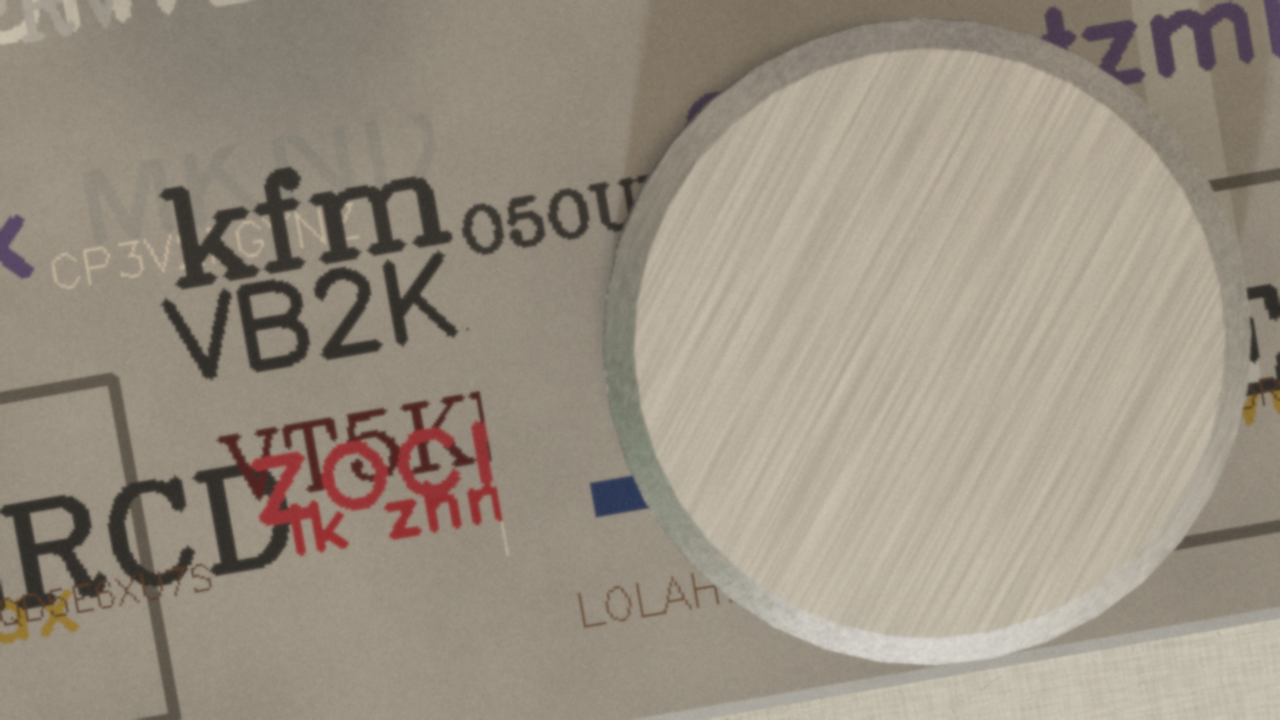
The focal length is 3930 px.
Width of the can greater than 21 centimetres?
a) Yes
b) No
b) No
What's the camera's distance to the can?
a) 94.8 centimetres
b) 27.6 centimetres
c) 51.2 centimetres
c) 51.2 centimetres
